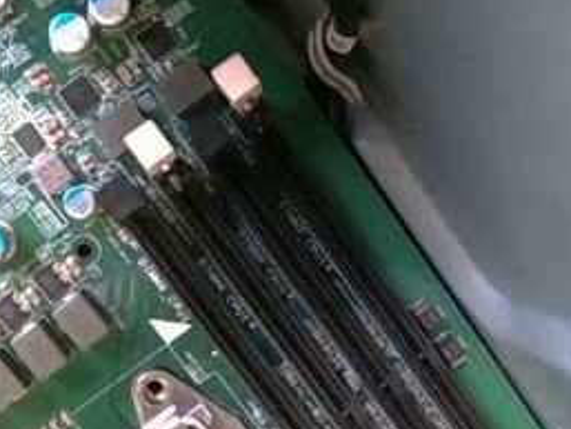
Estimate the camera's range to the point at x=474, y=136. Report lengths in millimeters. Return JSON.
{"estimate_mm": 135}
Report the depth value at the point at x=369, y=403. Report lengths in millimeters. Return JSON.
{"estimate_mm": 185}
The point at x=85, y=376 — depth? Report lengths in millimeters. Return JSON.
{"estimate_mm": 179}
